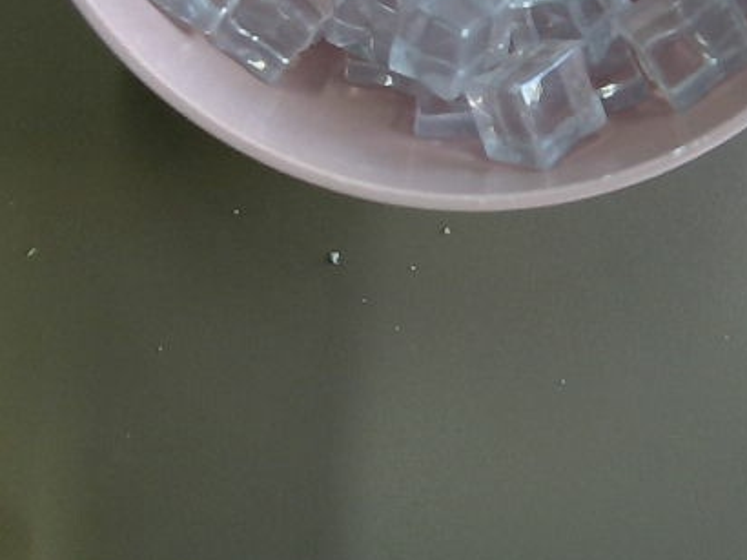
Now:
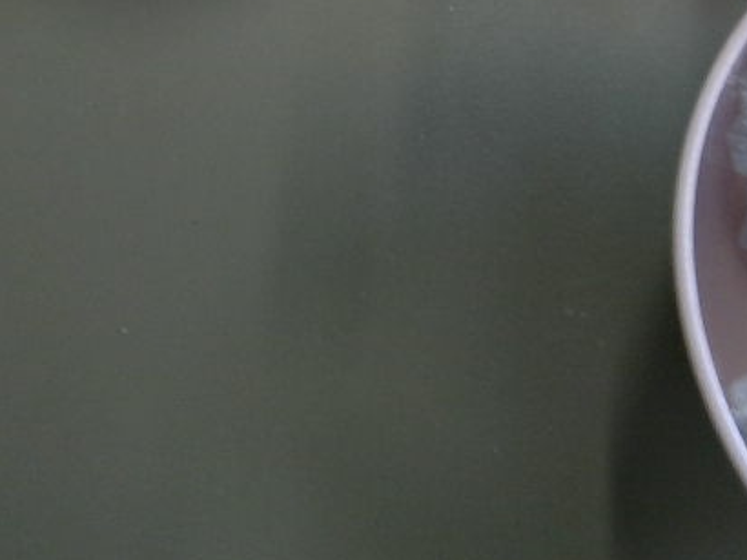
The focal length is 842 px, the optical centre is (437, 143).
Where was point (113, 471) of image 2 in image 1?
out of view
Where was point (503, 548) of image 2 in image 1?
[24, 89]
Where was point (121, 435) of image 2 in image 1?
out of view
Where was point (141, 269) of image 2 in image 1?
out of view
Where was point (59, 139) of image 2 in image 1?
out of view
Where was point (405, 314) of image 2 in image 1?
out of view
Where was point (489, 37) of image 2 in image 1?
out of view
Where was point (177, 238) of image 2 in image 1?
out of view
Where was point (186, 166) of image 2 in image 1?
out of view
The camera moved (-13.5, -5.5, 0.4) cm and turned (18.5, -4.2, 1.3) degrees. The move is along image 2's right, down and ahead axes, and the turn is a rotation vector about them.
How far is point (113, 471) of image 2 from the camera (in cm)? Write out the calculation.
Match in image 1: out of view, so can't triangulate
Depth by eye ≈ 28.7 cm
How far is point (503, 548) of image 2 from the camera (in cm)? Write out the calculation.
Match in image 1: (24, 89)
Lens distortion: small
Without the rotation = (24, 89) rotated by (-18.5, 4.2, -1.3) degrees = (88, 372)
Parallax in x = 88 - 503 = -415 px
Pixels from centre = 88 - 437 = -349 px
Depth = (focal length × move right - pixels from centre × move ahead) / parallax = (842 × (-13.5) - (-349) × 0.4) / (-415) = (-11367 - (-139.6)) / (-415) = -11227.4 / (-415) = 27.1 cm
